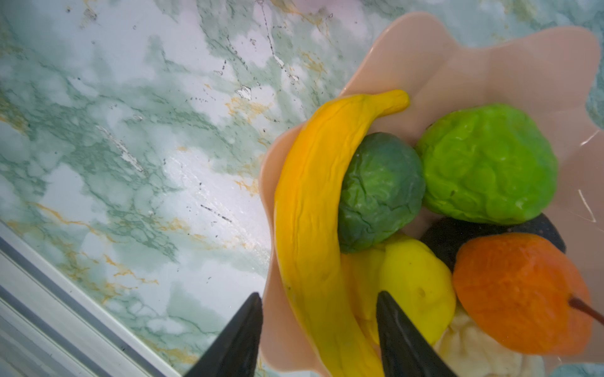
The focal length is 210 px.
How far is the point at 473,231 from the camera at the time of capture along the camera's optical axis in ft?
0.43

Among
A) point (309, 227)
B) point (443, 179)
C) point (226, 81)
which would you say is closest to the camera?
point (309, 227)

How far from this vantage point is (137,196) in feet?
0.55

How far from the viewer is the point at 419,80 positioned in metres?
0.14

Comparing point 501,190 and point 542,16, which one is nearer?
point 501,190

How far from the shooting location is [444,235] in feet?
0.46

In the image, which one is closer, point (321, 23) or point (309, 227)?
point (309, 227)

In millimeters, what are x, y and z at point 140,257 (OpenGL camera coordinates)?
(-147, -57, -174)

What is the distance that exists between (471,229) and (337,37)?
162mm

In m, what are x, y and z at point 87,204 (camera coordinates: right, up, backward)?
(-0.183, -0.016, -0.167)

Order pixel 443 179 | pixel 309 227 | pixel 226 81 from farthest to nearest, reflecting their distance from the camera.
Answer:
pixel 226 81 → pixel 443 179 → pixel 309 227

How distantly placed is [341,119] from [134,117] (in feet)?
0.55

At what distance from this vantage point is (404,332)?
0.07 meters

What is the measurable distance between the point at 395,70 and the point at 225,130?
129mm

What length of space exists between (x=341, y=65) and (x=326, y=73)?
1.4 centimetres

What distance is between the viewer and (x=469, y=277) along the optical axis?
4.19 inches

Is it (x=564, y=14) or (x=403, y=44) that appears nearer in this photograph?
(x=403, y=44)

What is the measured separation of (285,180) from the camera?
0.09 meters

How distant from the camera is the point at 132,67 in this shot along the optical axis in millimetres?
160

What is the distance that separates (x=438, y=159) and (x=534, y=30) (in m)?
0.17

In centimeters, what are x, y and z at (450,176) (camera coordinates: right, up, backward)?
(6.8, 0.3, -11.0)

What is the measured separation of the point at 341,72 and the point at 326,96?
2.2cm

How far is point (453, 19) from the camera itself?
0.567 feet
